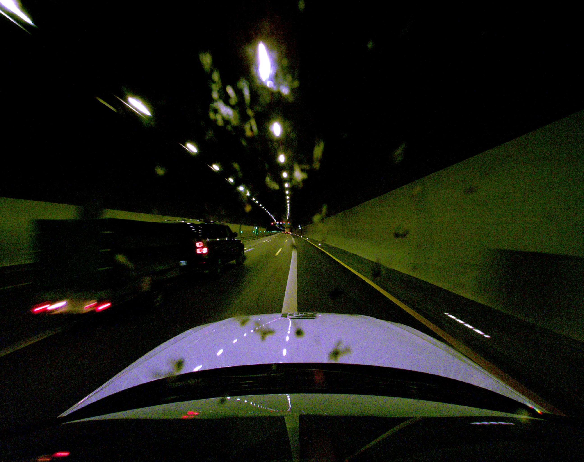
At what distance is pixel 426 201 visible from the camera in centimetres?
647

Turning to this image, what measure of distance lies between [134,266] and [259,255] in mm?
9556

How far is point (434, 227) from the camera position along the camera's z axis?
6.25 metres

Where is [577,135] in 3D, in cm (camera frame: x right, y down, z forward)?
(374, -123, 290)

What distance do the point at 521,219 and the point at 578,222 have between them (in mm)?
775

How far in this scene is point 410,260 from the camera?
738 cm

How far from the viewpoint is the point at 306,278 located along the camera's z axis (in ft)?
22.7

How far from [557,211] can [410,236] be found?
14.1ft

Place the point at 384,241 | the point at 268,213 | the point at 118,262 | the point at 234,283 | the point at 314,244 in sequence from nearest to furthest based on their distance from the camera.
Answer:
the point at 118,262 → the point at 234,283 → the point at 384,241 → the point at 314,244 → the point at 268,213

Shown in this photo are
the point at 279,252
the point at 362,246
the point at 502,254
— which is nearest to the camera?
the point at 502,254

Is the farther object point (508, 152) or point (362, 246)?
point (362, 246)

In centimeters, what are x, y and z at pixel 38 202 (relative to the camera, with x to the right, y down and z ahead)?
(-1264, -134, 1074)

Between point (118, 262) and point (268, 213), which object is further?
point (268, 213)

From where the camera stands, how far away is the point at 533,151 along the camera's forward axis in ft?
11.3

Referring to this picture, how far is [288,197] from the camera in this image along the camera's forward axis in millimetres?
38597

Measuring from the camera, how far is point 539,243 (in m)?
3.52

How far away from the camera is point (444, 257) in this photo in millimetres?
5748

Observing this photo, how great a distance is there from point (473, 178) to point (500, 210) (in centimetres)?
87

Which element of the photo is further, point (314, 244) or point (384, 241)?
point (314, 244)

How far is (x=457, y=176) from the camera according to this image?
5088 mm

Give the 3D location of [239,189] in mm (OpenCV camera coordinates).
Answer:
(-8051, -5679, 30983)

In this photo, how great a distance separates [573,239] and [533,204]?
0.75 meters

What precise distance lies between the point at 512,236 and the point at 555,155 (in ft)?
4.73
